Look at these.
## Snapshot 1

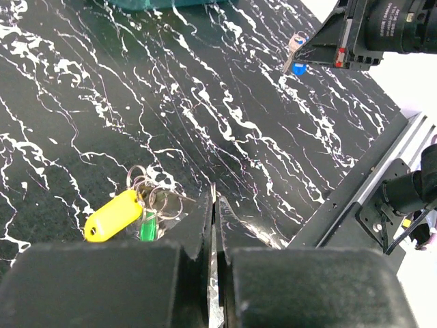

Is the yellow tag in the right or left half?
Left.

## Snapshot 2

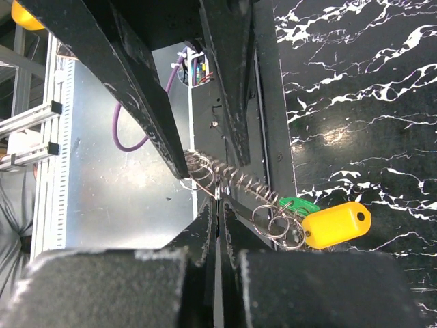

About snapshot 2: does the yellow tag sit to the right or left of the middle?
Right.

